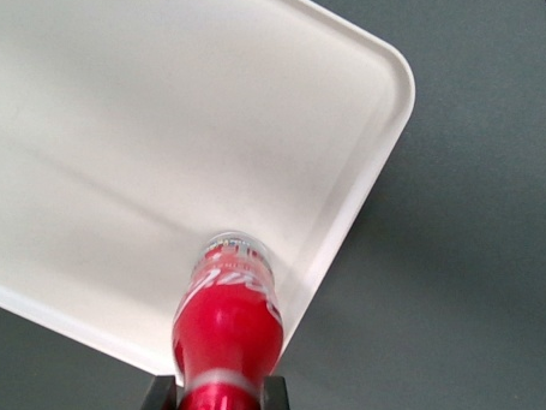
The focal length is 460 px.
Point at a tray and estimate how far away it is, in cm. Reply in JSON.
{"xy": [93, 110], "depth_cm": 29.1}
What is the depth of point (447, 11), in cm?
28.7
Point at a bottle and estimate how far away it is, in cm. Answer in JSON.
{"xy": [227, 321], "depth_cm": 17.3}
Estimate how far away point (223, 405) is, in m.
0.132
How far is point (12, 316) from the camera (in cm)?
31.6
